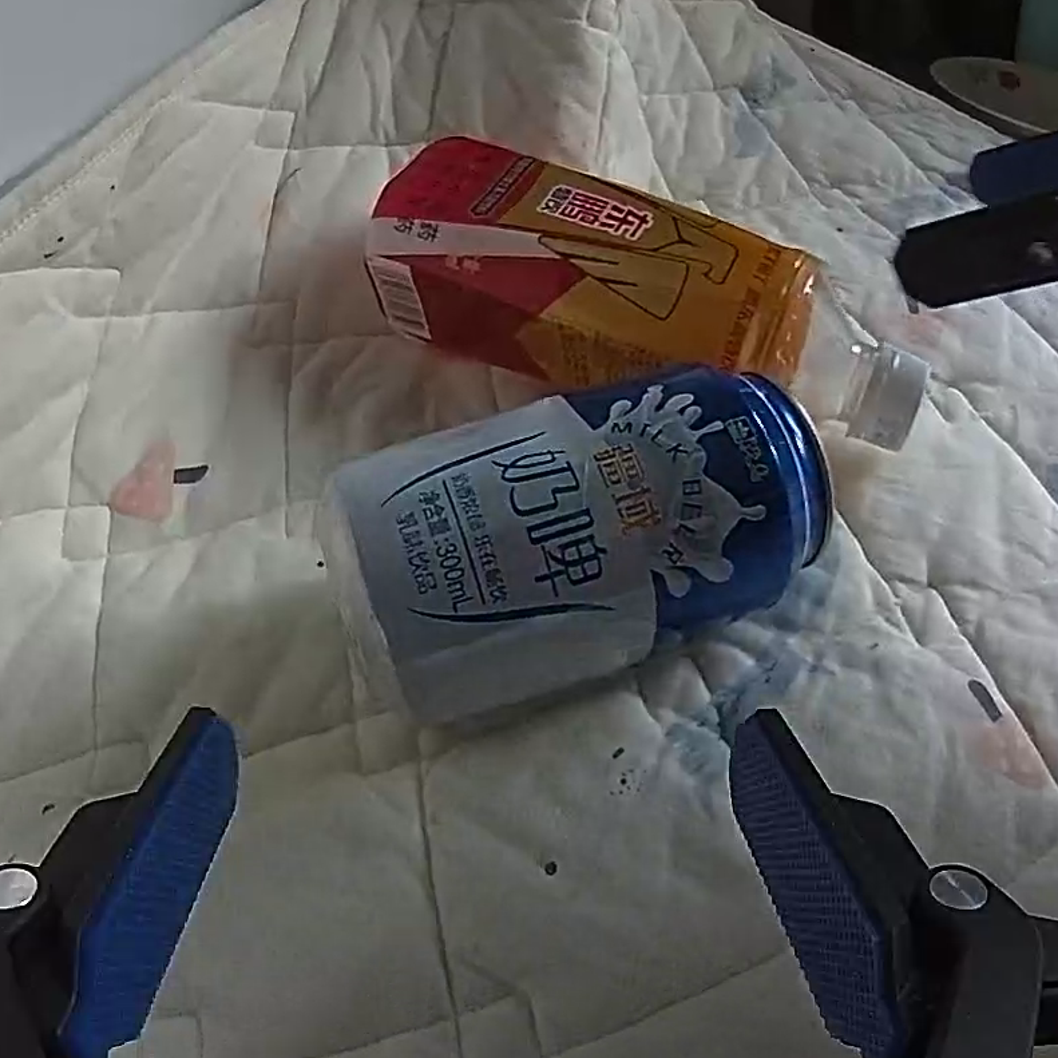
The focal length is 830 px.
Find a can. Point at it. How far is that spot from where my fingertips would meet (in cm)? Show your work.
Where the fingertips would meet: pixel (483, 723), depth ≈ 13.1 cm
Can: pixel (511, 557), depth ≈ 16.3 cm
Ahead = object depth − fingertip depth = 16.3 − 13.1 = 3.2 cm
Right of the fingertips ≈ 0.6 cm
Down from the fingertips ≈ -2.5 cm
Straight-line distance = √(ahead² + right² + down²) = √(3.2² + 0.6² + (-2.5)²) = 4.1 cm
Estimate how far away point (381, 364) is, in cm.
28.8
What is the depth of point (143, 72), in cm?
26.1
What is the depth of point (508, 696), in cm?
18.0
